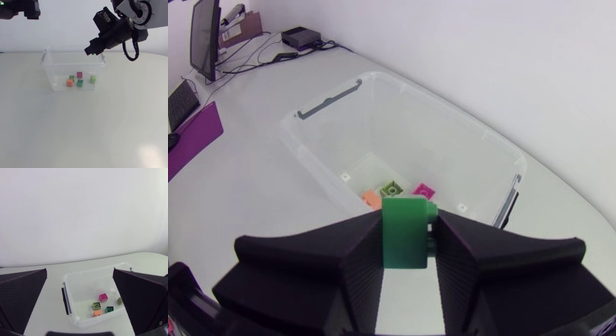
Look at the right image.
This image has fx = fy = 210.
Out of the container at (318, 106) and the green brick at (406, 229), the one further from the camera is the container.
From where the picture was taken, pixel (360, 20) is about 634 millimetres away.
Between pixel (306, 158) and pixel (257, 203), the one that comes first in depth is pixel (306, 158).
The direct distance between the container at (318, 106) and the green brick at (406, 229) works out to 253 millimetres.
The z-distance from the camera to pixel (498, 108) is 495 millimetres.
Measured from the camera, pixel (561, 42) is 274 millimetres away.
Pixel (561, 42) lies at a distance from pixel (360, 20) of about 655 millimetres.
The camera is separated from pixel (436, 98) by 594 millimetres.
